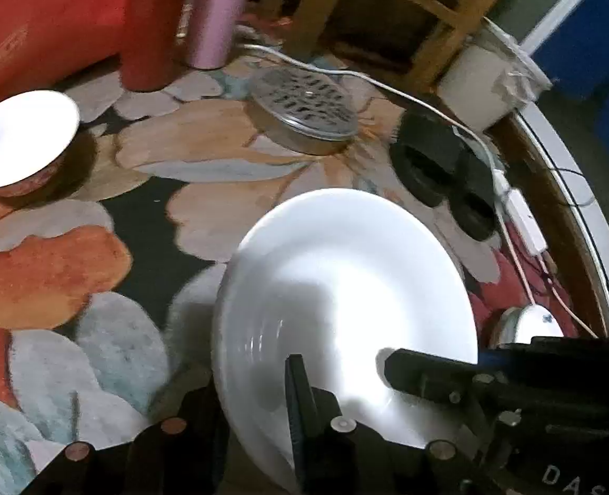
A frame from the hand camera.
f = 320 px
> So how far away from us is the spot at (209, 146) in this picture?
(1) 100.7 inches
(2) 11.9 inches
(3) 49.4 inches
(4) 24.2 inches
(2)
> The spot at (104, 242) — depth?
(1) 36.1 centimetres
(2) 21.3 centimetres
(2)
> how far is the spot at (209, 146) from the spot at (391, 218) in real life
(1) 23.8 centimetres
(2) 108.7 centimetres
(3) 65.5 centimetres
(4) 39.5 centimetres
(1)
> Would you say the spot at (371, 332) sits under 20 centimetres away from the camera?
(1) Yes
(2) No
(1)
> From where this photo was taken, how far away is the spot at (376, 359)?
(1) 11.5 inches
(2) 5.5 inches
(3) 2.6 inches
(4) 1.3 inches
(2)
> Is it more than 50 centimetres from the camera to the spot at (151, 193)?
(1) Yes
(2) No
(2)
